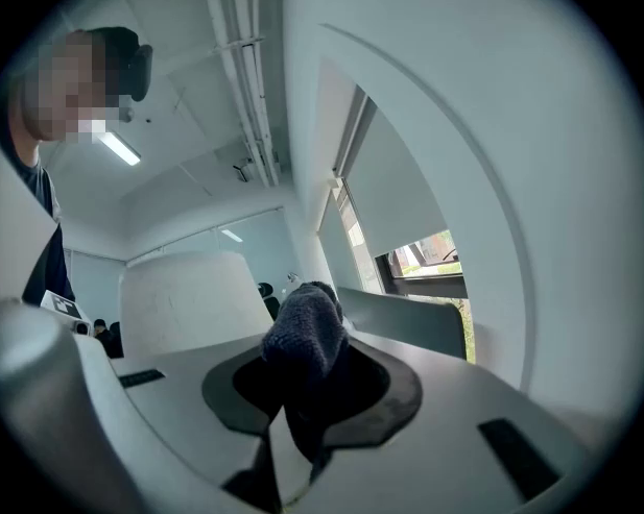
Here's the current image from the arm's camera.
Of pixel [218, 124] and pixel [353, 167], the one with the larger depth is pixel [218, 124].
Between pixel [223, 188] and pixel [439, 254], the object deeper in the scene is pixel [223, 188].
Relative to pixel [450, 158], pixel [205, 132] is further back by 176.1 centimetres.
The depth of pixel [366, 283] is 115.5 centimetres.
